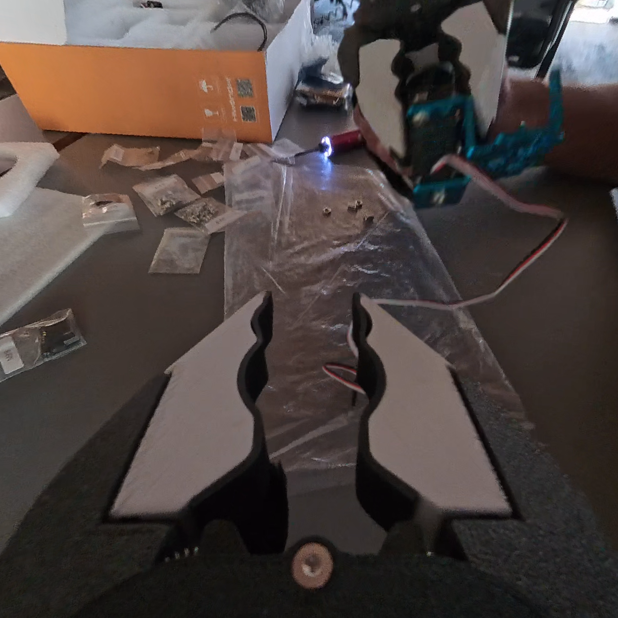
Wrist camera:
Depth comparison between pixel (x=363, y=50) and pixel (x=259, y=39): which is farther?
pixel (x=259, y=39)
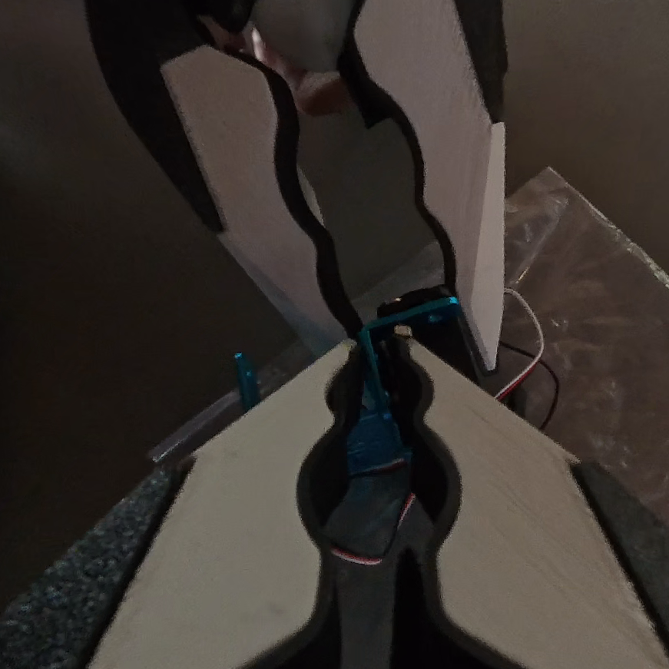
Depth comparison between pixel (x=357, y=582) and pixel (x=269, y=352): which is farther?
pixel (x=269, y=352)
